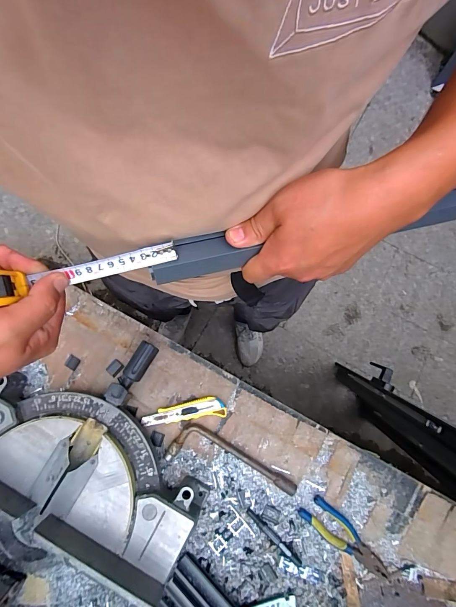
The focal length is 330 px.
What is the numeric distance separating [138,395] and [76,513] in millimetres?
217

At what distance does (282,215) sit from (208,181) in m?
0.068

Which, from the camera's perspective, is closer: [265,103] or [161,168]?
[265,103]

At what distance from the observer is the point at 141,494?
58.6cm

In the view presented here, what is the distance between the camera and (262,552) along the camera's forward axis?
2.097 ft

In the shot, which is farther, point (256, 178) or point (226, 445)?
point (226, 445)

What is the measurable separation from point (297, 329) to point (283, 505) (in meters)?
0.849

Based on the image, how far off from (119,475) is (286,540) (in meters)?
0.344

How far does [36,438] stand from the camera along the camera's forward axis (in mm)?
594

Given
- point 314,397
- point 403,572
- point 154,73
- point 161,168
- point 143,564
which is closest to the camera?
point 154,73

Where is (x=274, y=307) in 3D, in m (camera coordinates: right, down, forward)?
(0.102, 0.008, 0.729)

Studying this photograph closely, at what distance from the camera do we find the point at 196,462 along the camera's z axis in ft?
2.169

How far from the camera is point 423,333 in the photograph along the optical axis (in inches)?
55.95

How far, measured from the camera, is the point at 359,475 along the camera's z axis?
66.2 cm

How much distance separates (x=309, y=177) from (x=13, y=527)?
70.1cm

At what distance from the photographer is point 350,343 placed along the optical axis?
4.629 ft

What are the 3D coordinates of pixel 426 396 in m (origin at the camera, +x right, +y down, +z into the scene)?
(0.810, 0.381, 1.367)

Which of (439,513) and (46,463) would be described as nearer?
(46,463)

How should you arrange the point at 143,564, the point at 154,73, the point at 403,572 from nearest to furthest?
the point at 154,73
the point at 143,564
the point at 403,572

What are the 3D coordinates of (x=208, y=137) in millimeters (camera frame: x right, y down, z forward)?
(-14, -118, 238)

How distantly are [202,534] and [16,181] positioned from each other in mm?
660

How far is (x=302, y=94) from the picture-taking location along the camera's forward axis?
0.204 m

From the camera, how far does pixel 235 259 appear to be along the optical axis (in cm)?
33.5
